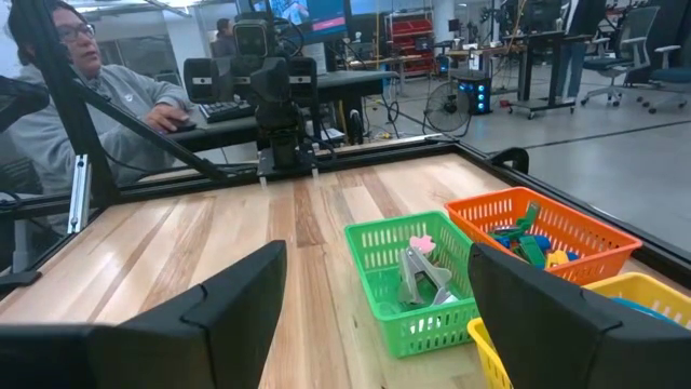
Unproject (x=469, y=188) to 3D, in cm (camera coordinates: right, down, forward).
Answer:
(20.7, -1.3, 59.3)

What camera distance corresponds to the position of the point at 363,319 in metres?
0.337

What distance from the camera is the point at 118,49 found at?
293.7 centimetres

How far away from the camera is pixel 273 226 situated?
0.540 m

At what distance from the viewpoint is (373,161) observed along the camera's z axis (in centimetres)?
75.6

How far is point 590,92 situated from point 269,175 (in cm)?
500.6

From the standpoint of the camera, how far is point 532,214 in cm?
41.8

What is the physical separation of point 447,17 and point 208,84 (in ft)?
13.593

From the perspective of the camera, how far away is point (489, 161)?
2.118 ft

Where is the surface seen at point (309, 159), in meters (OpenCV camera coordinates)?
(-0.078, -0.078, 0.742)

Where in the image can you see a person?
(119, 90)

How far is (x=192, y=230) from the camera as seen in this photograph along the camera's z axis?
1.815ft

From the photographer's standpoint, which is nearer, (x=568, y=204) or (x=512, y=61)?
(x=568, y=204)

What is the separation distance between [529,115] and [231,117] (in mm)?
4303

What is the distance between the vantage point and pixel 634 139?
10.528ft

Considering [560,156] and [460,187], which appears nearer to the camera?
[460,187]

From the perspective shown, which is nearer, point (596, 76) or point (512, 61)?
point (512, 61)

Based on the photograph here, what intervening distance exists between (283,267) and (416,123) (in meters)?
3.629
